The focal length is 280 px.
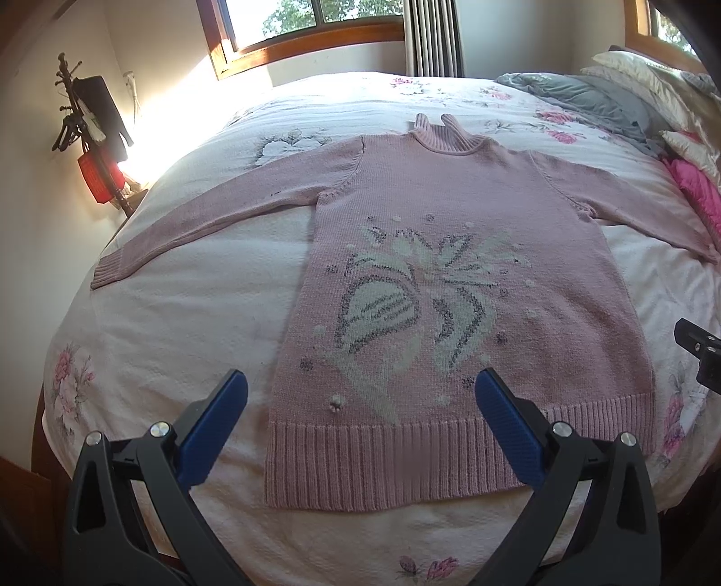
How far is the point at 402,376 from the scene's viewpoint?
9.37 inches

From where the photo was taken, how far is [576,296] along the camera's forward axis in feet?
0.870

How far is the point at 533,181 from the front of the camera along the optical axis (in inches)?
15.38

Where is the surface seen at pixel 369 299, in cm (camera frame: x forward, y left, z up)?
(27.2, -0.7, -0.2)

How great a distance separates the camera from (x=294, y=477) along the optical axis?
189mm

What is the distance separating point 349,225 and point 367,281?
0.092 m

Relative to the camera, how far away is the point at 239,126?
622 millimetres

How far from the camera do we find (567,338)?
0.242m

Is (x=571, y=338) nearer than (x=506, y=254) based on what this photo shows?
Yes

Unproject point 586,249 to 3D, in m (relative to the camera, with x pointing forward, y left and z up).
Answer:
(0.296, -0.319, 0.069)

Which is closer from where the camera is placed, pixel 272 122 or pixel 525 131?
pixel 525 131

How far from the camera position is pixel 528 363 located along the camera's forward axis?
23.9cm

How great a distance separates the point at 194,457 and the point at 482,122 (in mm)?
776

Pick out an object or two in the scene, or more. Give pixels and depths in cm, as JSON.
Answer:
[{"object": "pink sweater", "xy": [451, 280], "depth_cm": 28.8}, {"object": "floral bedspread", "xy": [158, 343], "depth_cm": 26.5}]

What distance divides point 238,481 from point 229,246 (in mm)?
286

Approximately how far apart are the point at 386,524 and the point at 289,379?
157mm

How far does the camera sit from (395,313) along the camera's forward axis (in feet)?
0.875

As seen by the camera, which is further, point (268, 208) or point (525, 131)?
point (525, 131)
